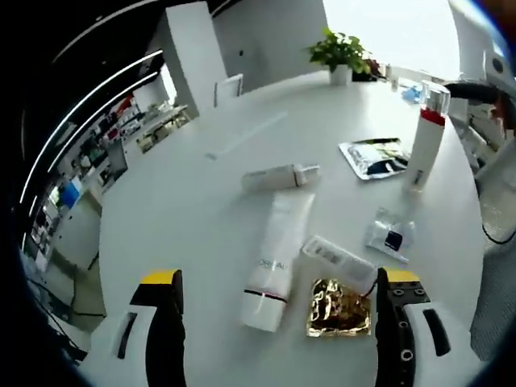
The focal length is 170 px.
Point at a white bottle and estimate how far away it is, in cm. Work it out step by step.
Location: (294, 175)
Opposite edges: (241, 182), (318, 172)
Size in the image = √((318 − 241)² + (182 − 172)²) = 78 px
True size ≈ 11.8 cm
Distance = focal length × true size / size in the image = 170 × 11.8 / 78 = 25.7 cm
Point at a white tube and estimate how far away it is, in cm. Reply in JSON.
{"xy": [266, 293], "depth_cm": 13.7}
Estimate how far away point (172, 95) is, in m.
3.599
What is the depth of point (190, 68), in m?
1.642
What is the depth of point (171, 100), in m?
3.396
